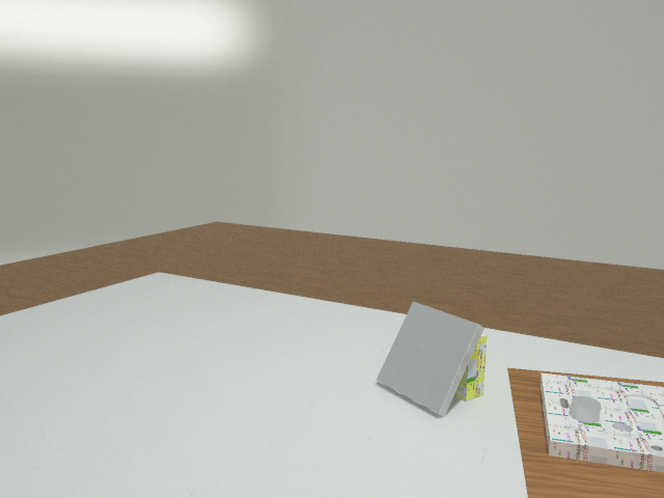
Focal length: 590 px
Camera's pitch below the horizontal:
12°
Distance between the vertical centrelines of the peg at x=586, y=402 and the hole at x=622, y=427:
4.4 cm
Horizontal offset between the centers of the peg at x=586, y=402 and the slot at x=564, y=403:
3.9 cm
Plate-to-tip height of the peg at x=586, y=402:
1.9 cm
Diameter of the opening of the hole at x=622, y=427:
2.3 cm
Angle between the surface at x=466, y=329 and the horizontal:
58°
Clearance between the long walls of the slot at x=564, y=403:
1.0 cm
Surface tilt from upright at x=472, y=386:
0°
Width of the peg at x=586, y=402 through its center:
3.4 cm
